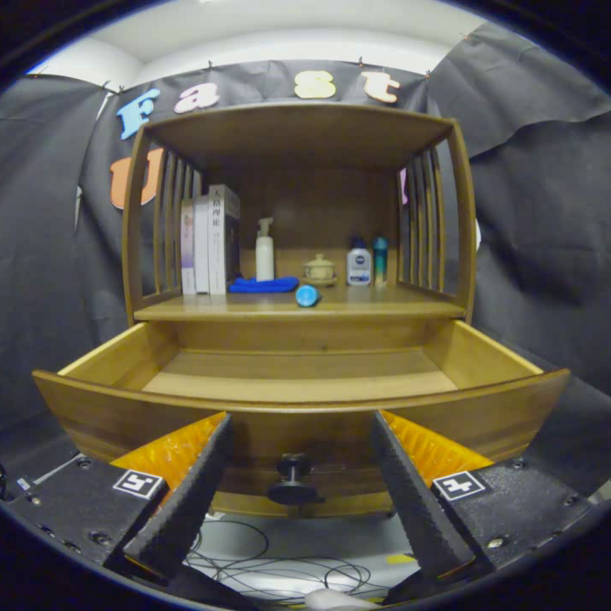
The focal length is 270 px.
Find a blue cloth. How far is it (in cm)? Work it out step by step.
Location: (280, 285)
Edge pixels: (230, 284), (297, 284)
Size in the image = 297 - 230 = 67 px
Physical size: about 15.1 cm
Depth = focal length * physical size / size in the image = 270 * 15.1 / 67 = 60.9 cm
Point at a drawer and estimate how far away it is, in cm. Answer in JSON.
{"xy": [299, 374], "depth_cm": 42.9}
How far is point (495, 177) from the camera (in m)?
0.71
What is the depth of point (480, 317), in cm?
92.1
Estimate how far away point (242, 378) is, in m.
0.41
